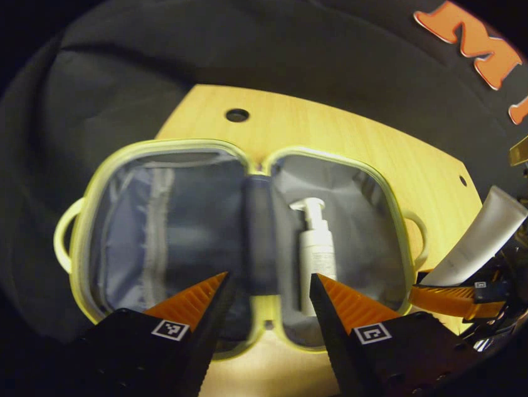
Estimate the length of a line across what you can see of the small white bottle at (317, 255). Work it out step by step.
Real size ≈ 4.7 cm
Edges: (299, 258), (334, 254)
Size in the image = √((334 - 299)² + (258 - 254)²) = 35 px
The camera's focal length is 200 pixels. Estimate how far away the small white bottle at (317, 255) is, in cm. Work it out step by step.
Distance = focal length · real size / size in the image = 200 · 4.7 / 35 = 26.9 cm
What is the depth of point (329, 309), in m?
0.093
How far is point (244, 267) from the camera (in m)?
0.212
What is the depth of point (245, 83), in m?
0.439
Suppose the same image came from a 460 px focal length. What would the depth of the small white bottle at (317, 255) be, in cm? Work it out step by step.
Distance = focal length · real size / size in the image = 460 · 4.7 / 35 = 61.8 cm
